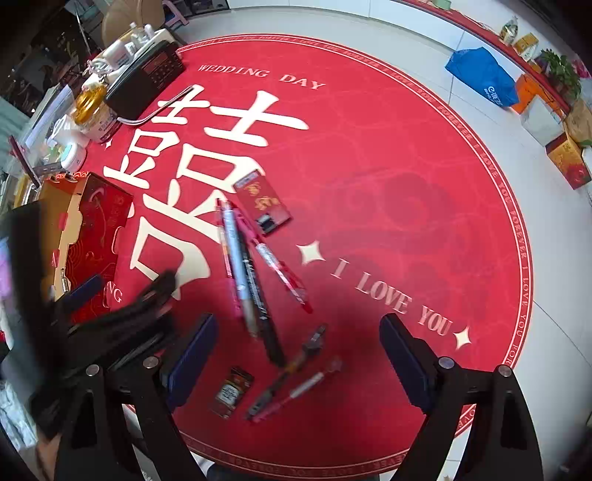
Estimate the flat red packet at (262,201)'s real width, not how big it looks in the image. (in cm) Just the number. 4
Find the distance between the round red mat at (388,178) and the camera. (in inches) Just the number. 9
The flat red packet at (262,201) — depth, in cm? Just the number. 22
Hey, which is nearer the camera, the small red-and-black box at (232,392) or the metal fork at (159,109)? small red-and-black box
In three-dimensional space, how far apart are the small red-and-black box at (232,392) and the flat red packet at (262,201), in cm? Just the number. 20
